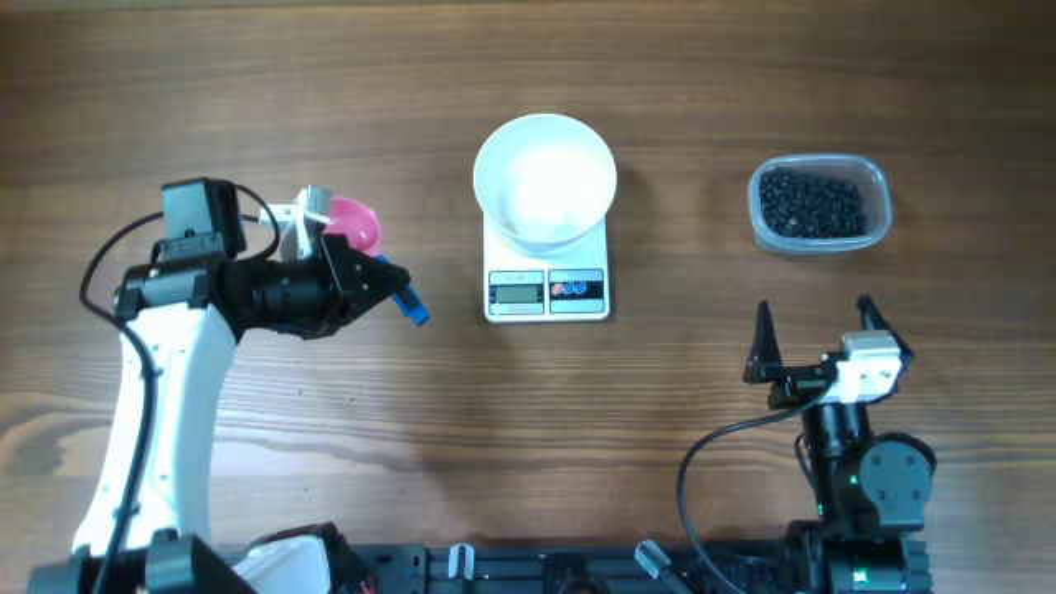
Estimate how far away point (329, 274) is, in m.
0.663
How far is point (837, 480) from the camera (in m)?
0.629
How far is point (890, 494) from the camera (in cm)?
58.0
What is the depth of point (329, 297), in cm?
66.9
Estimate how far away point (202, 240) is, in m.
0.604
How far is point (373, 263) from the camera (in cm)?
73.1
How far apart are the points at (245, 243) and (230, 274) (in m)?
0.093
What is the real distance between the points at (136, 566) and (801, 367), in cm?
54.3
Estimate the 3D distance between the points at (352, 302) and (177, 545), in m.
0.312
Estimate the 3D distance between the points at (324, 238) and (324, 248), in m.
0.009
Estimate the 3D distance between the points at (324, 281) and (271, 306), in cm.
5.2
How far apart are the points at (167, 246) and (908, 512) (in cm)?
61.5
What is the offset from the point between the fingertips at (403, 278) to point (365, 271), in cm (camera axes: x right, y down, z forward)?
-3.4, -0.6, -1.9
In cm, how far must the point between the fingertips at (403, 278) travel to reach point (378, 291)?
4.6
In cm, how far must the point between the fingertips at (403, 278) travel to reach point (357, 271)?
4.7
